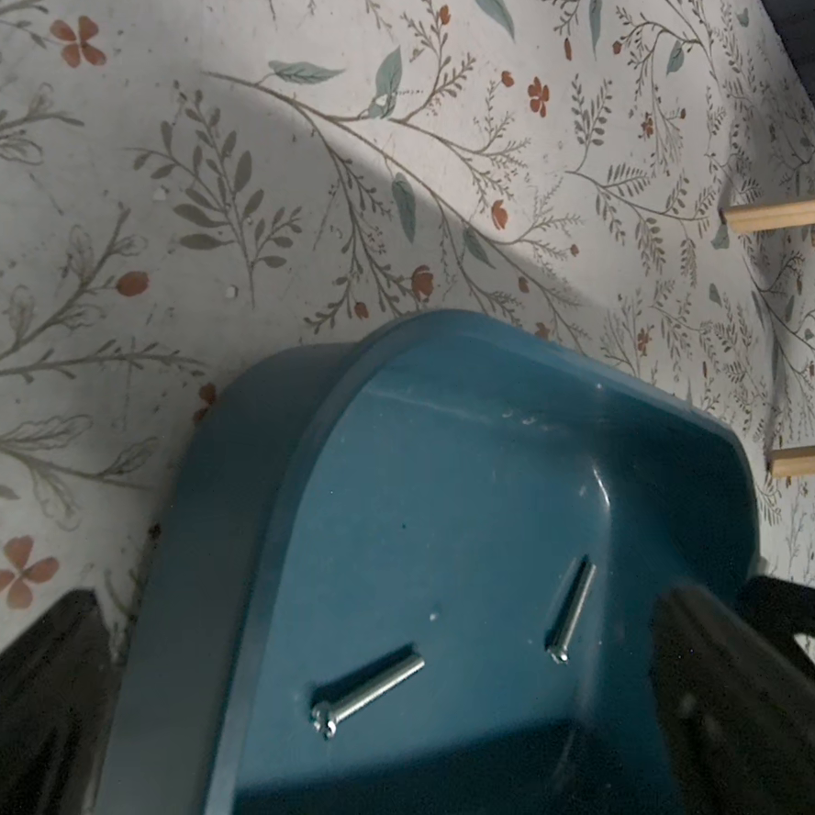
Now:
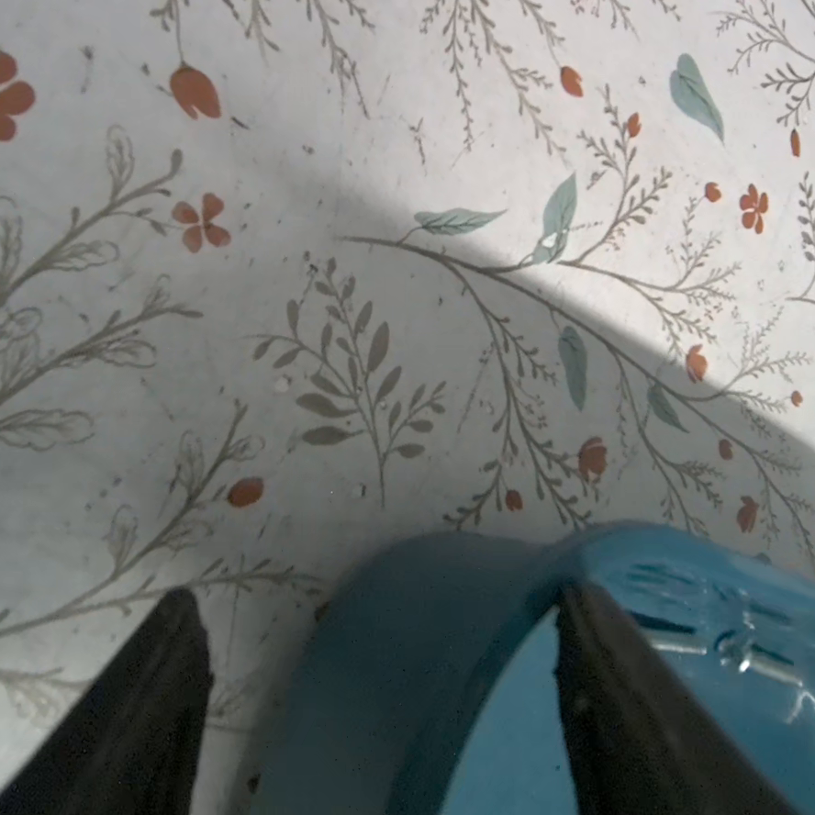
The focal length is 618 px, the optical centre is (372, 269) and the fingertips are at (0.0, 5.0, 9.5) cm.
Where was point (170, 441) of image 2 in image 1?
[60, 233]
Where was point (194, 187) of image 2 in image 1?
[69, 9]
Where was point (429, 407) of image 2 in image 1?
[288, 227]
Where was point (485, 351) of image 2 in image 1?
[333, 186]
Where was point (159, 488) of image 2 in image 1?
[52, 273]
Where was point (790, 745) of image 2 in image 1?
[576, 505]
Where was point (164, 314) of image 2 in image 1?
[48, 119]
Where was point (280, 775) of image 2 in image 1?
[176, 523]
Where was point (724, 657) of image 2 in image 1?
[530, 423]
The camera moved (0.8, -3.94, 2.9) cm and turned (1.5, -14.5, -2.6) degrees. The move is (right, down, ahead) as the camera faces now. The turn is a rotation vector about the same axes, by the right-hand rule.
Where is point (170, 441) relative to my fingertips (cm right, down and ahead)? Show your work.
In image 1: (60, 233)
Lens distortion: small
Corrected for the turn = (60, 233) rotated by (-1.5, 14.5, 2.6) degrees = (239, 242)
Shift in y = 242 - 441 = -199 px
Pixels from centre = 242 - 269 = -27 px
Depth = (focal length * move down - pixels from centre * move ahead) / shift = (618 * (-3.94) - (-27) * 2.9) / (-199) = (-2434.92 - (-78.3)) / (-199) = -2356.62 / (-199) = 11.8 cm
Right of the camera ≈ -3.9 cm
Down from the camera ≈ 3.1 cm
Offset = (right, down, depth) - fingertips = (-3.9, 3.1, 11.8) - (0.0, 5.0, 9.5) = (-3.9, -1.9, 2.3) cm
Would closing now pinch that exact spot? no
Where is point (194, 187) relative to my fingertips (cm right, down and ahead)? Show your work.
In image 1: (69, 9)
Lens distortion: small, but non-square pixels can throw off triangulation
Depth ≈ 13.1 cm
Right of the camera = (x - centre x) * depth / focal length = (194 - 372) * 13.1 / 618 = -3.8 cm
Down from the camera = (y - centre y) * depth / focal length = (187 - 269) * 13.1 / 618 = -1.7 cm
Offset = (right, down, depth) - fingertips = (-3.8, -1.7, 13.1) - (0.0, 5.0, 9.5) = (-3.8, -6.7, 3.6) cm
Would closing now pinch that exact spot? no
